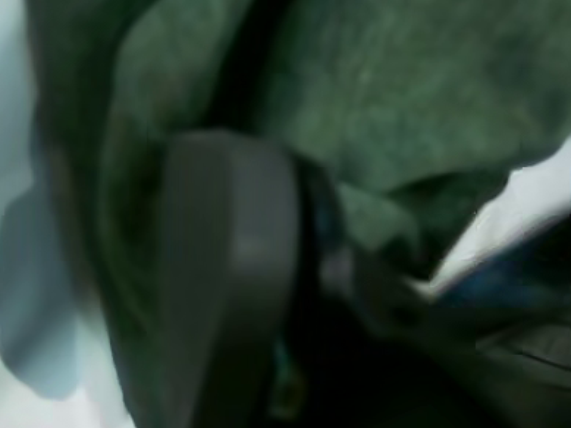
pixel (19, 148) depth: 16.2 cm
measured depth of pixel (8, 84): 15.5 cm
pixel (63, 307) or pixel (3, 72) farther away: pixel (63, 307)
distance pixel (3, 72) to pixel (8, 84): 0.3 cm
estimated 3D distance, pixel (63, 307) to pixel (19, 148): 4.2 cm
